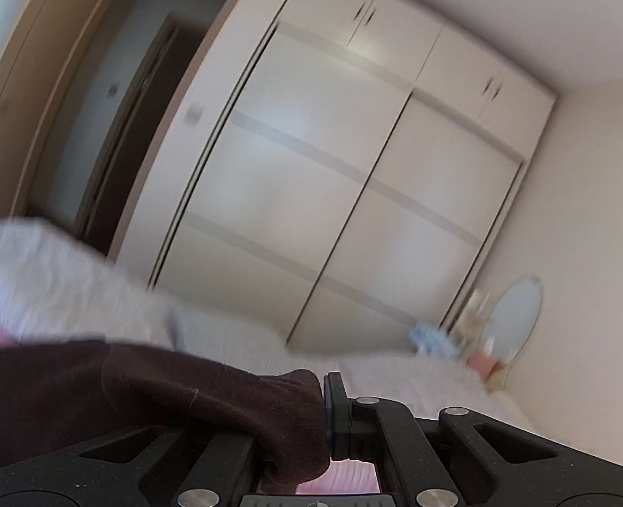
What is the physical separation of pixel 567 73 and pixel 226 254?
2328 mm

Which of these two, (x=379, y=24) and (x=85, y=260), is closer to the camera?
(x=85, y=260)

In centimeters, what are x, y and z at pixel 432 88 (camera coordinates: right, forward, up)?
(69.8, 215.8, 96.7)

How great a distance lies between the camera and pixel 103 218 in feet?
10.75

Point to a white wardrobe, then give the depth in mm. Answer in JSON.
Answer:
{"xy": [335, 190], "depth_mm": 2188}

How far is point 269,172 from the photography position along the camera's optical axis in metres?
2.15

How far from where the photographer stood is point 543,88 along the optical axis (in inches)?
86.29

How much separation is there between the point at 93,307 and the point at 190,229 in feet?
3.69

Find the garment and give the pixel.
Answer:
[187, 397]

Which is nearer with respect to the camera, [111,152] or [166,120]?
[166,120]

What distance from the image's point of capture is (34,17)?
4.528 feet

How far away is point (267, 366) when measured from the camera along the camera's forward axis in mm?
1064

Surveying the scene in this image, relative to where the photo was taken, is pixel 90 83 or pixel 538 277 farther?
pixel 90 83

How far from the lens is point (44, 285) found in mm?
1001

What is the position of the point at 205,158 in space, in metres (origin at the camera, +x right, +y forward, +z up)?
(-0.568, 2.115, 0.516)

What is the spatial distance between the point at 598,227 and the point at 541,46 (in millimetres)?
1170

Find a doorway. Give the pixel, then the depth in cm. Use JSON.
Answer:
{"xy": [116, 109], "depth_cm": 283.2}

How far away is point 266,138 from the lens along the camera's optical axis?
2.13 metres

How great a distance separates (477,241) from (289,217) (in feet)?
3.62

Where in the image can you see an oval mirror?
[514,316]

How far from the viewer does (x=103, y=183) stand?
119.86 inches
